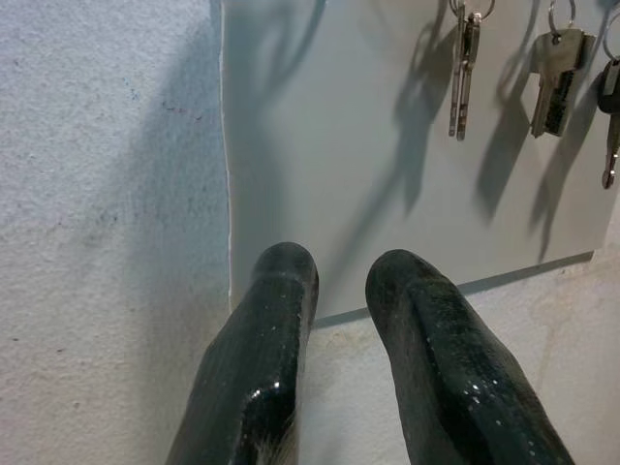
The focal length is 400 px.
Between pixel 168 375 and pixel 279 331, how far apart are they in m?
0.118

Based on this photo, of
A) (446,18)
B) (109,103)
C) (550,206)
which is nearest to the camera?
(109,103)

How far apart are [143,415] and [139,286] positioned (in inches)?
2.26

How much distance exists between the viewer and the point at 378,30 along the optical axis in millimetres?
155

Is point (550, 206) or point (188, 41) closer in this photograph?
point (188, 41)

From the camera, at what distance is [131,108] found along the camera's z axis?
12.8 cm

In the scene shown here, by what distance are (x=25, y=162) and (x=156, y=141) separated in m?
0.038

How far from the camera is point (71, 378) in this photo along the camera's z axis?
142mm

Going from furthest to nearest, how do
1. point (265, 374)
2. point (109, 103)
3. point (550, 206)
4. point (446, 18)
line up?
point (550, 206)
point (446, 18)
point (109, 103)
point (265, 374)

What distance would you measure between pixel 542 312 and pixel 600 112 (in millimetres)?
147

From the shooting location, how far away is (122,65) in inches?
4.88

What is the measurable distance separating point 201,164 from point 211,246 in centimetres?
3.1

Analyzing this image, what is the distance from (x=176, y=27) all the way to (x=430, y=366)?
0.126 meters

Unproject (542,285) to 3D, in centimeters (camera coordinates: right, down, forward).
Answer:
(16.8, 3.9, 28.7)

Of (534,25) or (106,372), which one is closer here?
(106,372)

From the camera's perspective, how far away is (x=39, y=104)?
0.117m

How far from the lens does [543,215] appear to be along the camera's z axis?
0.851 ft

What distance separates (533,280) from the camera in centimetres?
27.9

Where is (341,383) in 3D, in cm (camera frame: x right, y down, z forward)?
(1.5, 7.9, 20.4)

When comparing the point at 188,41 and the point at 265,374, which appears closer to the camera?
the point at 265,374

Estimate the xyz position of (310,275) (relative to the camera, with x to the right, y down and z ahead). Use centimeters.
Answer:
(-0.1, 1.0, 9.0)

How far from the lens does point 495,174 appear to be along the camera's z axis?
21.8cm

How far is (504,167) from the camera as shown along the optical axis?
0.724ft
